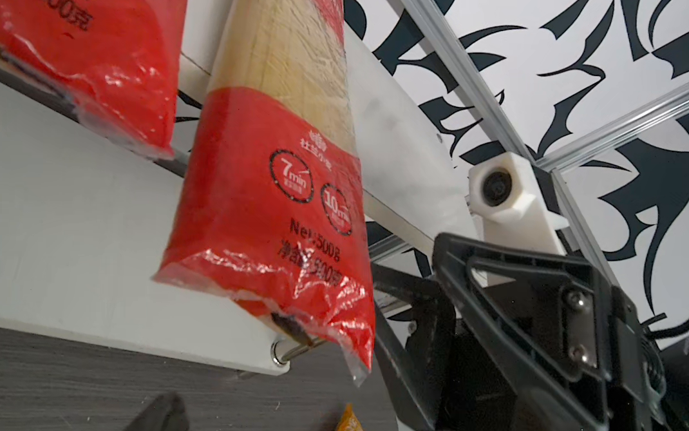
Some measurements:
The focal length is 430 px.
the spot at pixel 647,231 camera depth ... 0.769 m
the spot at pixel 545,147 depth value ... 0.865 m
greater camera distance (the spot at pixel 445,40, the spot at pixel 432,351) ... the spot at pixel 445,40
sensor-to-spot at pixel 255,99 distance ... 0.157 m
nearer the camera, the spot at pixel 421,83 or the spot at pixel 153,370 ... the spot at pixel 153,370
